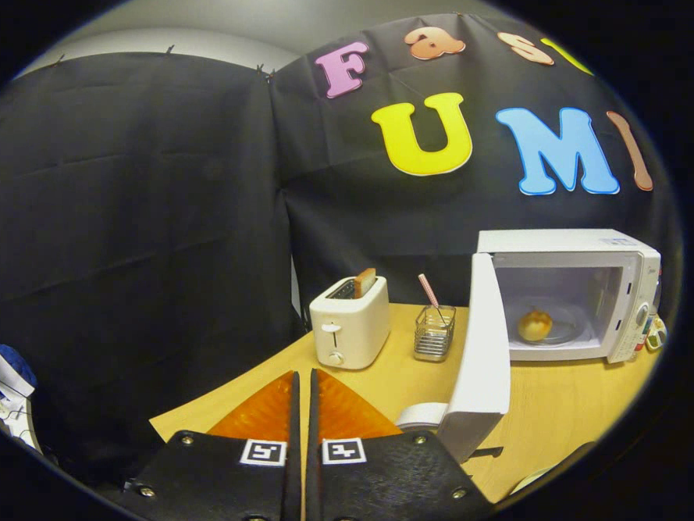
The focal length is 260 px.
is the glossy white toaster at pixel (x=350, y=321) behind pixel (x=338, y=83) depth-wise No.
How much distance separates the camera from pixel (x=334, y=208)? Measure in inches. 33.9
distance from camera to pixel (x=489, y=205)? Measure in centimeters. 61.1
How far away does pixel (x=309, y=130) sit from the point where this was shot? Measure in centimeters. 84.4
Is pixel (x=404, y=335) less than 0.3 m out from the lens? No.
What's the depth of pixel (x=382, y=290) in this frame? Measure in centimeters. 50.2
